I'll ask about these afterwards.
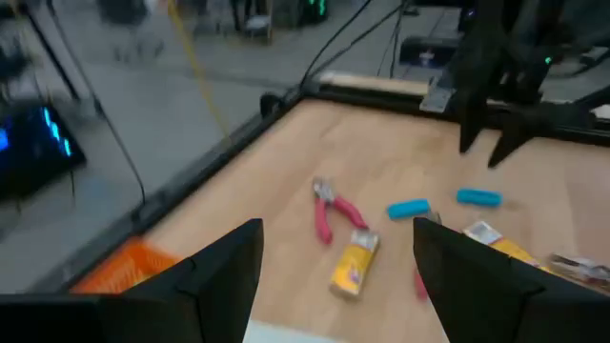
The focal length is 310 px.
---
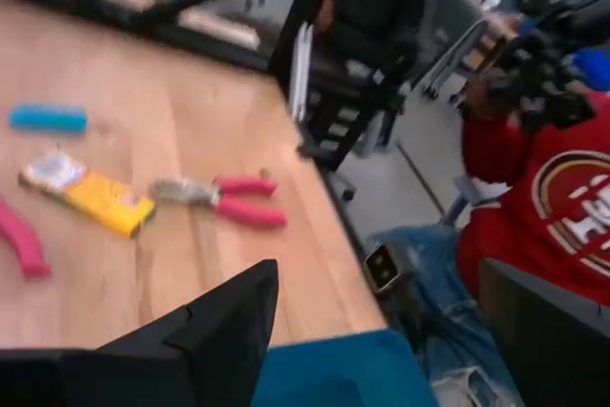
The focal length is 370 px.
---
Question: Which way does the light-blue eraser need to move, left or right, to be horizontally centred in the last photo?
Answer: right

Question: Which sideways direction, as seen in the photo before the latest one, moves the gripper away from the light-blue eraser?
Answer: left

